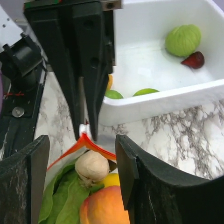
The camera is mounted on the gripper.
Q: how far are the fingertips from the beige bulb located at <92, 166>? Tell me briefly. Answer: 3.7 inches in a straight line.
